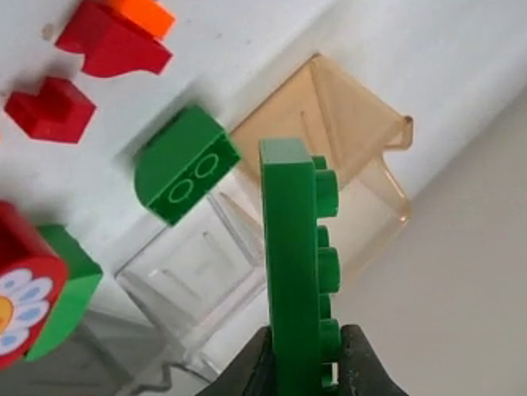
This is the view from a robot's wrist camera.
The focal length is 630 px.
Would a robot that believes the green curved brick at 296,182 is further left than the small green brick at 192,152 in this view be mistaken?
yes
In a photo editor, should I drag the green curved brick at 296,182 left or right to bring it horizontally closer to the small green brick at 192,152?
left
If the gripper always grabs whichever remaining object is closest to the camera, would it grab the small green brick at 192,152 later than the green curved brick at 296,182?
yes
With a depth crop keeping only points closer than some threshold, which of the green curved brick at 296,182 or the small green brick at 192,152 could be kept while the other is removed?
the green curved brick
